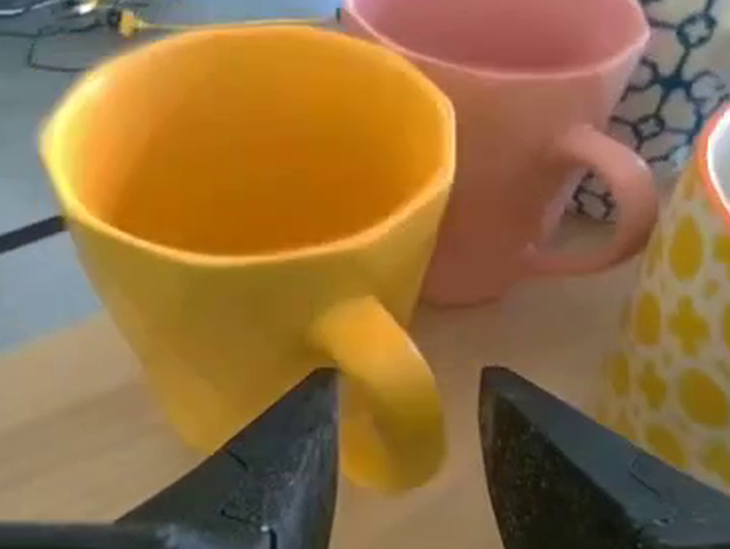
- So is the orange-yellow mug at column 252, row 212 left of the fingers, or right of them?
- left
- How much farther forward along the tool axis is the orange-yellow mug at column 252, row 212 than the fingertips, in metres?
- Still 0.091m.
